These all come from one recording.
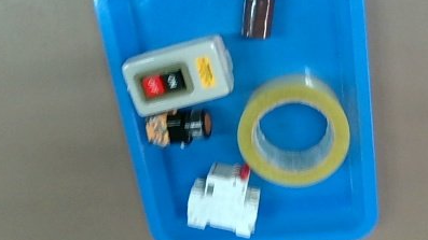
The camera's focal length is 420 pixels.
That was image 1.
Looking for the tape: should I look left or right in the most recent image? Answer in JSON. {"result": "right"}
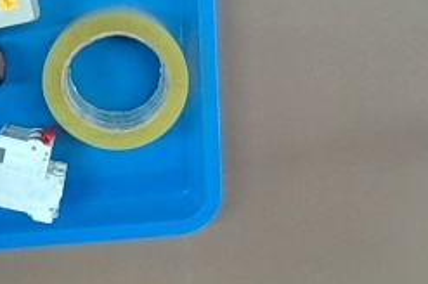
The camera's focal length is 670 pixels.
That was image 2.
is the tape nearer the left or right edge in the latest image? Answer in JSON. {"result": "left"}
